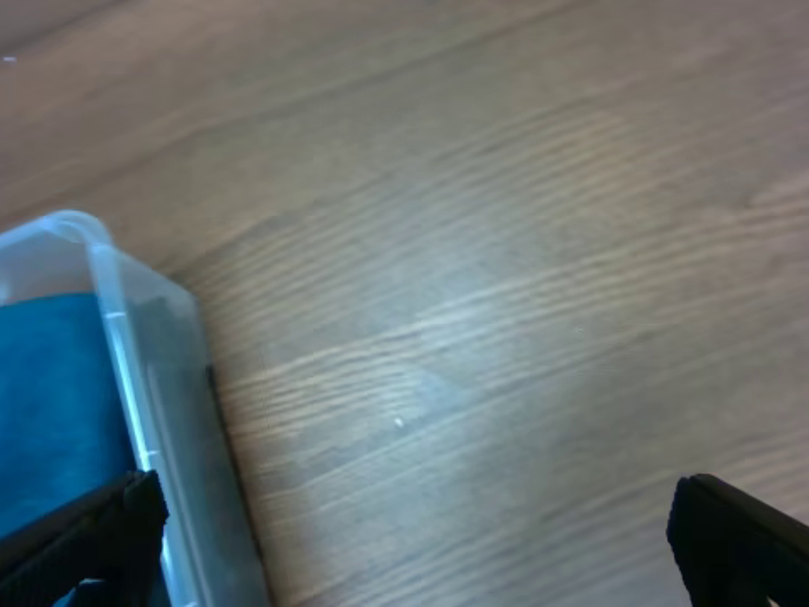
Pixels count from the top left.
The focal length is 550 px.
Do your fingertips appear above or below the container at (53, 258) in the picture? below
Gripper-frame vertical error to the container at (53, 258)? 5.0 centimetres down
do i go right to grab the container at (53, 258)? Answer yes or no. no
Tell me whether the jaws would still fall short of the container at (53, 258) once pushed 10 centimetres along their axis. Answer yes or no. yes
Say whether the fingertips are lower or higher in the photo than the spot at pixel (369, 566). higher
